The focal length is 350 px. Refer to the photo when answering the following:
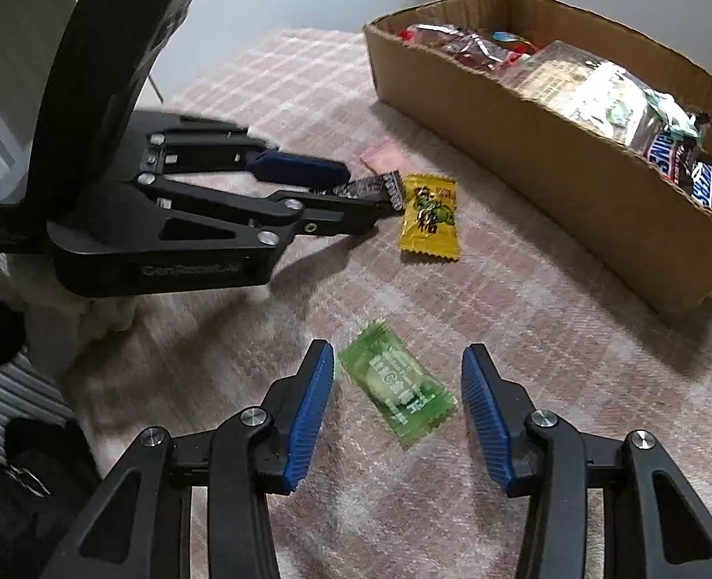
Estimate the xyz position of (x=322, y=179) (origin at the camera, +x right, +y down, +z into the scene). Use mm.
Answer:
(-19, -60, 186)

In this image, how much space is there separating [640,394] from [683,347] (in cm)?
3.5

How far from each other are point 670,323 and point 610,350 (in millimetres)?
38

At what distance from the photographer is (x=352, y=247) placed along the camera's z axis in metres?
0.17

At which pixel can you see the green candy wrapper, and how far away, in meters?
[398, 386], 0.128 meters

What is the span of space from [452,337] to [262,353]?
8.3 centimetres

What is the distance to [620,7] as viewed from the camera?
12.23 inches

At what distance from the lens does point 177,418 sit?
0.14 metres

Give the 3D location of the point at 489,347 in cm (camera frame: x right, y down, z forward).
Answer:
(5.3, 2.4, 13.3)

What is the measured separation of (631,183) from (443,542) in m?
0.15

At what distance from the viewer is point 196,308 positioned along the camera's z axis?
17.4 cm

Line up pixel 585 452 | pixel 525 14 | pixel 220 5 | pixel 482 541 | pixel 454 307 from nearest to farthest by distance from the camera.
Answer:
1. pixel 585 452
2. pixel 482 541
3. pixel 454 307
4. pixel 525 14
5. pixel 220 5

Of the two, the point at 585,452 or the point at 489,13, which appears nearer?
the point at 585,452

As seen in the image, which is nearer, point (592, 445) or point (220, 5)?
point (592, 445)

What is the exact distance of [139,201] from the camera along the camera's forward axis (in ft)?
0.34

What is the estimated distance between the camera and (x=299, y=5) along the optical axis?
0.41 metres

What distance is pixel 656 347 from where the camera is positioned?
110mm

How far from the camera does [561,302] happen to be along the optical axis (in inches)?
5.27
